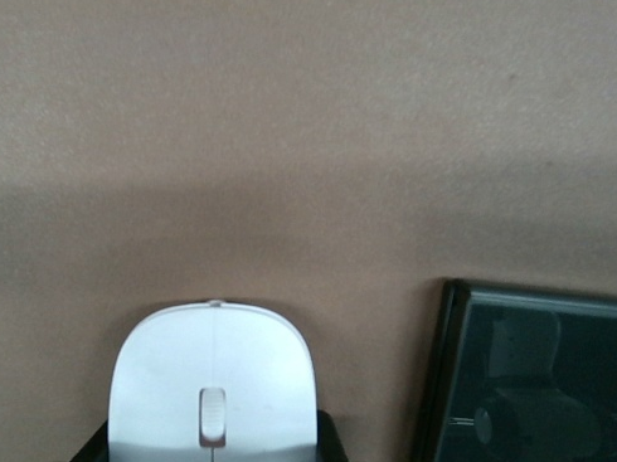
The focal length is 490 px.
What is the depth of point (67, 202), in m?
0.135
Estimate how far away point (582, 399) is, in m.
0.138
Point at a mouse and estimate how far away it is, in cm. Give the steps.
Pixel: (213, 436)
Endpoints: (108, 434), (316, 434)
Apparent span = 316 − 108 = 208 px
Real span ≈ 5.4 cm
Depth = focal length × real span / apparent span = 490 × 5.4 / 208 = 12.7 cm
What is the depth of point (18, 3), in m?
0.124
